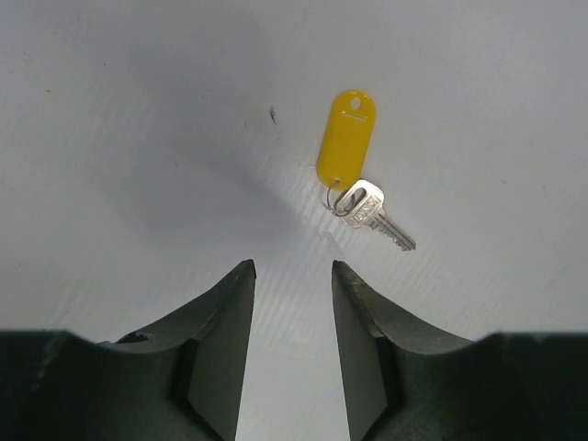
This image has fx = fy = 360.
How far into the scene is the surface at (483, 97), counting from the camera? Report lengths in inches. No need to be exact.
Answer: 7 in
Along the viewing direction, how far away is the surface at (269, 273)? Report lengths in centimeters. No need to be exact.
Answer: 19 cm
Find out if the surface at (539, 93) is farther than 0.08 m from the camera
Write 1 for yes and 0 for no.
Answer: 1
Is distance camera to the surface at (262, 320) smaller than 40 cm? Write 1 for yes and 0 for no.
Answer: 1
